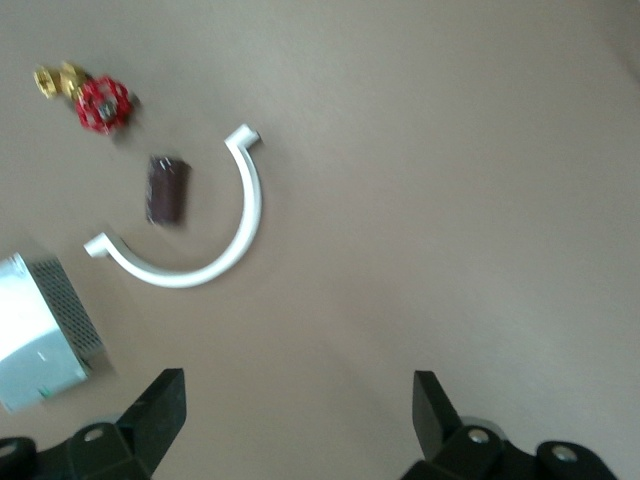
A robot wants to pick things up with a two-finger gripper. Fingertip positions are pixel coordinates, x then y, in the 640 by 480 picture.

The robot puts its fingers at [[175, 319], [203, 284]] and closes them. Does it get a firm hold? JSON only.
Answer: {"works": false, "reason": "finger_hits_object"}

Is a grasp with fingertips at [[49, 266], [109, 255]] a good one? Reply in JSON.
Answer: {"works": false, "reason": "finger_hits_object"}

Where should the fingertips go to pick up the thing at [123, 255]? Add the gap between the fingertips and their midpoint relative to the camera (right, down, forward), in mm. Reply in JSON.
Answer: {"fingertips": [[214, 249], [233, 277]], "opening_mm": 32, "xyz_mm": [-95, 19, 374]}

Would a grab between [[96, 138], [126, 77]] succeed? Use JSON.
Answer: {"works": true}

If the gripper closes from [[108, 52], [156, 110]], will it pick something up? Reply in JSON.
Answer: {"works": false, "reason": "slips"}

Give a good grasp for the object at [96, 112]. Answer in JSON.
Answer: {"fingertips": [[84, 82], [136, 135]]}

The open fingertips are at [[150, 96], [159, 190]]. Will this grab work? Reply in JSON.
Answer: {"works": false, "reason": "finger_hits_object"}

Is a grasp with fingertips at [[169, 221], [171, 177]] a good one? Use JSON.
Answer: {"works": false, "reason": "too_narrow"}

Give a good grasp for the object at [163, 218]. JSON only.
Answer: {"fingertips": [[166, 145], [172, 237]]}

